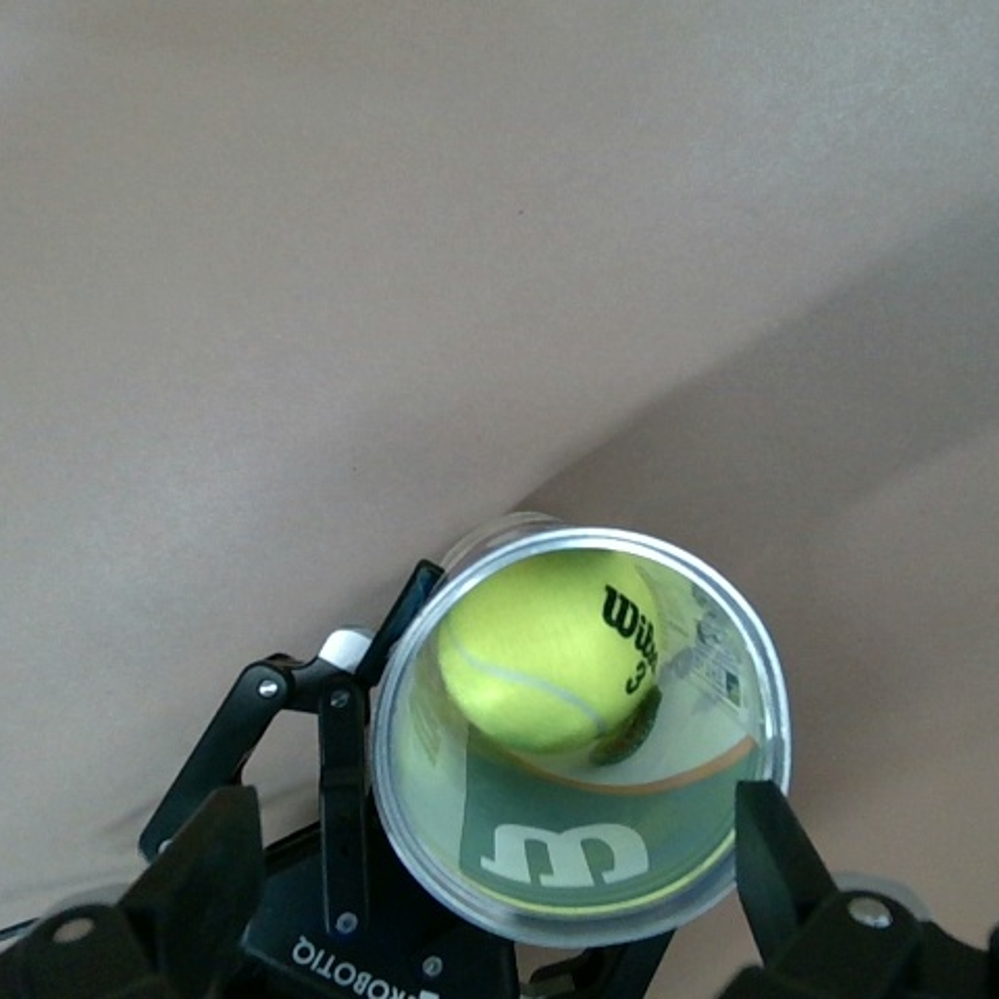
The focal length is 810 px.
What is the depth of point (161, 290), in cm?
33.3
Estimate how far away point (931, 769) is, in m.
0.365
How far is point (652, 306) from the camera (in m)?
0.324
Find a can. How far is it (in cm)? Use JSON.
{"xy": [554, 852], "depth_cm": 18.8}
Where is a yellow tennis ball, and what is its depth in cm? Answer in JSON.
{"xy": [550, 650], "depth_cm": 20.0}
